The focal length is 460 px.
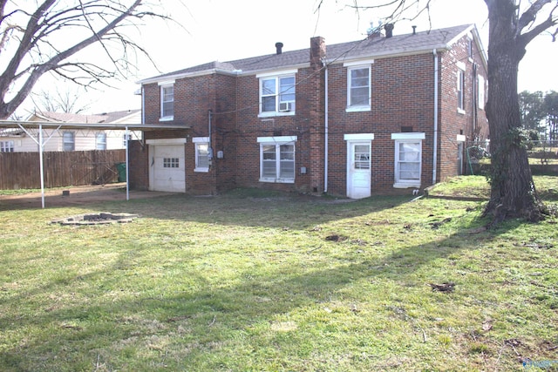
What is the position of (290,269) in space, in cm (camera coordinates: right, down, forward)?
(17, 120, 659)

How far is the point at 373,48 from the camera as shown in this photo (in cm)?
1602

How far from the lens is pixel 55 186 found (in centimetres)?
2497

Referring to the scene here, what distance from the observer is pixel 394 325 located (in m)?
4.46

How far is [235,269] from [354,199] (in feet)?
33.6

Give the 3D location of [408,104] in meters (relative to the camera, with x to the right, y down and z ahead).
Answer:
(4.29, -2.69, 15.28)

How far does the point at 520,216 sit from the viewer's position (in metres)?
9.34

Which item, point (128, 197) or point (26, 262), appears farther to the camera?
point (128, 197)

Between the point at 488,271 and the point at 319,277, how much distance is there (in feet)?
7.48

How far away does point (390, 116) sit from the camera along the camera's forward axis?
51.2ft

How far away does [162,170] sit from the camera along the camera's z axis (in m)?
21.2

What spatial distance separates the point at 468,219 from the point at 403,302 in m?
5.34

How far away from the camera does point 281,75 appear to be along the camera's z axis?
59.3 ft

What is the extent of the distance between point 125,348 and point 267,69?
50.4 ft

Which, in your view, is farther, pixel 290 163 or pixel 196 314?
pixel 290 163

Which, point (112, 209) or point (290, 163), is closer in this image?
point (112, 209)

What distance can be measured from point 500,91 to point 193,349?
8.59 m

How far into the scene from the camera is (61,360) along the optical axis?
3834 mm

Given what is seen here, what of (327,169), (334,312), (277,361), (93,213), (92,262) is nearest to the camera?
(277,361)

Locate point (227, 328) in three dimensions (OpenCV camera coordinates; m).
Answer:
(-0.50, 1.37, 4.46)

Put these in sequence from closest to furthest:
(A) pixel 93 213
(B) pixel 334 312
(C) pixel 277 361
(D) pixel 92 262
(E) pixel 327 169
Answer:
(C) pixel 277 361 < (B) pixel 334 312 < (D) pixel 92 262 < (A) pixel 93 213 < (E) pixel 327 169

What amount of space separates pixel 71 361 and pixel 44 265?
3697mm

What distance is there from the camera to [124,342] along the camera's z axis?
4.17 meters
